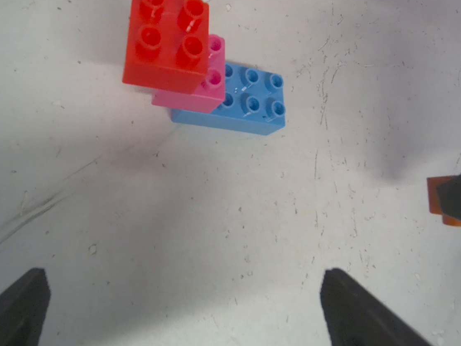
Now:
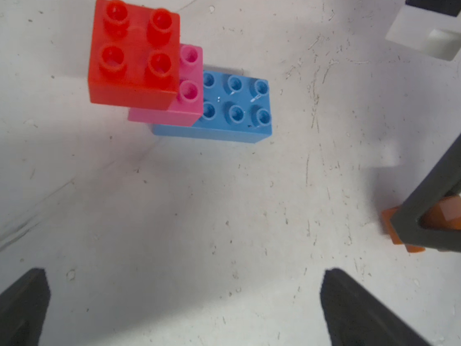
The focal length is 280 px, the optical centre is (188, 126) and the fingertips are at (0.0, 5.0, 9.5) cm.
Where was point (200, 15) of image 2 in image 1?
[217, 12]
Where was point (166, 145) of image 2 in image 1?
[184, 132]
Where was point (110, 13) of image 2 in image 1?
out of view
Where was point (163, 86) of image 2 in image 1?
[194, 68]
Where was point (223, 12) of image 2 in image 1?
[238, 11]
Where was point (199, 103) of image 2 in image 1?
[222, 90]
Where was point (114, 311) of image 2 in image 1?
[133, 287]
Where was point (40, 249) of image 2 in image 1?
[64, 223]
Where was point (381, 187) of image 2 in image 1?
[385, 184]
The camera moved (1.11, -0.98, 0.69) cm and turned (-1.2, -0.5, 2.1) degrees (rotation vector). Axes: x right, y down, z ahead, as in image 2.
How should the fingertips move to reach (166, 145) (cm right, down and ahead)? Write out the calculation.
In image 1: (184, 132)
Lens distortion: small
Without the rotation = (184, 132) rotated by (1.2, 0.5, -2.1) degrees = (187, 126)
Parallax in x = 187 - 166 = 21 px
Pixels from centre = 187 - 188 = -1 px
Depth = (focal length * move right - pixels from centre * move ahead) / parallax = (280 * 1.11 - (-1) * 0.69) / 21 = (310.8 - (-0.69)) / 21 = 311.49 / 21 = 14.8 cm
Right of the camera = (x - centre x) * depth / focal length = (166 - 188) * 14.8 / 280 = -1.2 cm
Down from the camera = (y - centre y) * depth / focal length = (145 - 126) * 14.8 / 280 = 1.0 cm
Offset = (right, down, depth) - fingertips = (-1.2, 1.0, 14.8) - (0.0, 5.0, 9.5) = (-1.2, -4.0, 5.3) cm
Between the fingers? no
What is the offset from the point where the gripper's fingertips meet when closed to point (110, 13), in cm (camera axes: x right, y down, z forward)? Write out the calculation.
In image 1: out of view, so can't triangulate
Estimated depth: about 9.8 cm
Right of the camera: about -2.7 cm
Down from the camera: about -3.7 cm
Offset = (right, down, depth) - fingertips = (-2.7, -3.7, 9.8) - (0.0, 5.0, 9.5) = (-2.7, -8.7, 0.3) cm
Between the fingers? no
